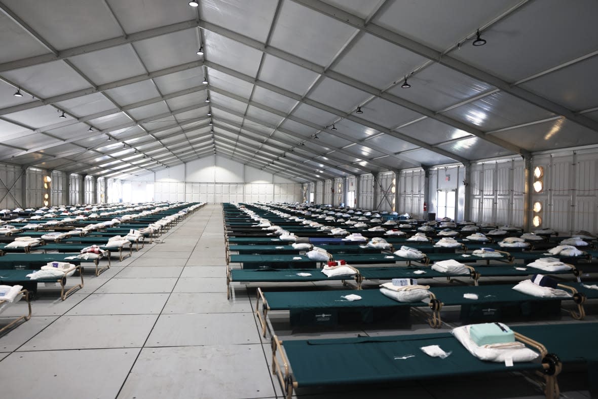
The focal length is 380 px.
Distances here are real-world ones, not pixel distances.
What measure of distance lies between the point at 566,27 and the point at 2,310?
11.5m

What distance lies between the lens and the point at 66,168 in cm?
3553

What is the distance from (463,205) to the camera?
2223 cm

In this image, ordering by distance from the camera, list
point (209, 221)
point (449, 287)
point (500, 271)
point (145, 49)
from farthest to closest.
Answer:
point (209, 221) > point (145, 49) > point (500, 271) > point (449, 287)

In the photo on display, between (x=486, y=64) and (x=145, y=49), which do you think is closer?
(x=486, y=64)

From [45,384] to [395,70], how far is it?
12410 mm

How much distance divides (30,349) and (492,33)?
435 inches

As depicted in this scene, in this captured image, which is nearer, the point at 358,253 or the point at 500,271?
the point at 500,271

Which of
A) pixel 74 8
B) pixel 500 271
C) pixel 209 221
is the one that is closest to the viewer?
pixel 500 271

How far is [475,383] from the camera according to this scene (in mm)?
3928

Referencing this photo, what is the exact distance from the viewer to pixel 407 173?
94.2 feet

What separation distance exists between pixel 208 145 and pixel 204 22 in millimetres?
33215

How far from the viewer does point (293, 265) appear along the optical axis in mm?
8750

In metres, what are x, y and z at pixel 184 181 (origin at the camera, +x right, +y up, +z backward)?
(-16.72, 2.66, -55.34)

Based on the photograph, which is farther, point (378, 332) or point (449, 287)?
point (449, 287)

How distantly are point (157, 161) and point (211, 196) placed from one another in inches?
451

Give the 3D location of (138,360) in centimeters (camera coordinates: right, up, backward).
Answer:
(-181, -182, -428)

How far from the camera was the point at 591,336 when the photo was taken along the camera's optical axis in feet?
13.9

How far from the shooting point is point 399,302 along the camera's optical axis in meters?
5.48

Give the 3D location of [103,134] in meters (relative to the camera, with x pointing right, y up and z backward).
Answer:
(-13.30, 4.45, -25.86)

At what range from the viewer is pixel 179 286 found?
7891mm

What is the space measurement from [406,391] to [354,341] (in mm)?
669

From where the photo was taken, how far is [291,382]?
10.5 feet
